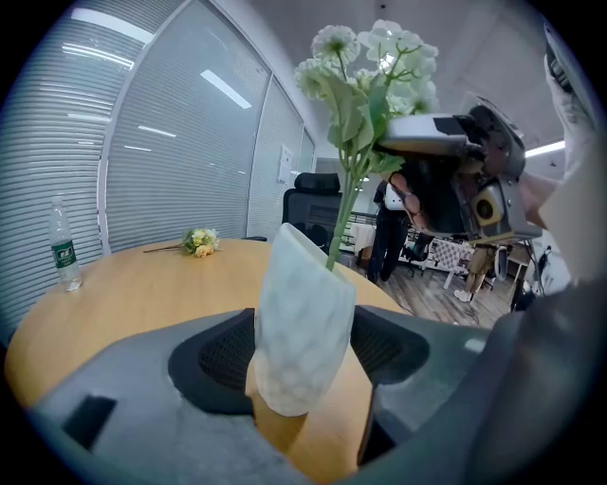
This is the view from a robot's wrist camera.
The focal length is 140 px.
The distance from the camera to the spot at (280, 108) comes out to one hundred thirty-three centimetres.
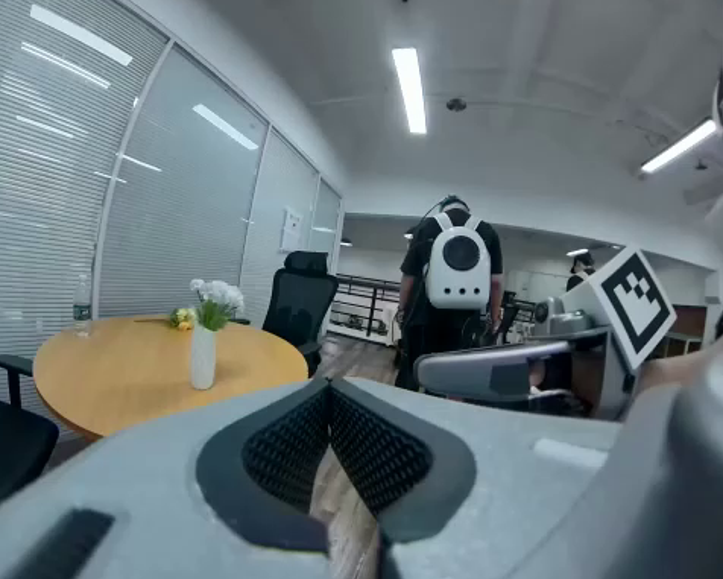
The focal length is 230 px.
The distance from the camera to the person @ (494, 254) comes out to one hundred twenty-two centimetres.
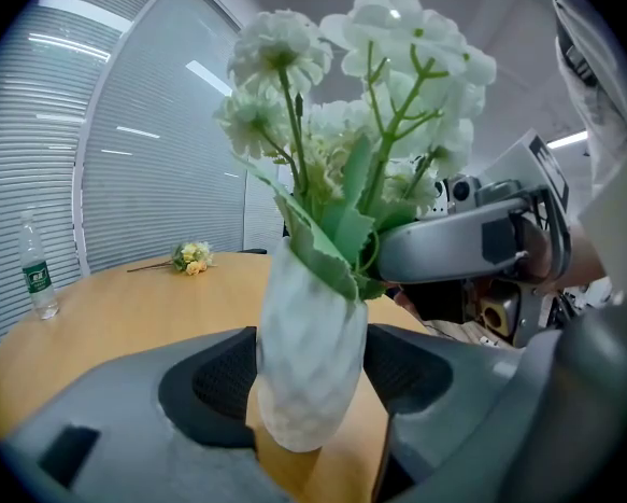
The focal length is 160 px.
The distance from the camera to the white vase @ (304, 322) comes out to seven centimetres.
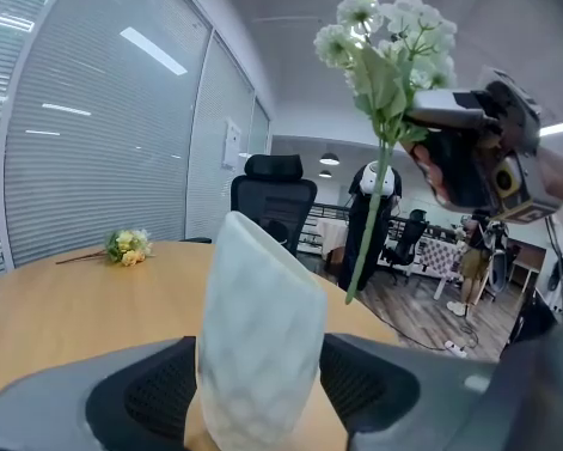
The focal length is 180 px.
The distance from the camera to the vase @ (258, 331) comes out to six centimetres.
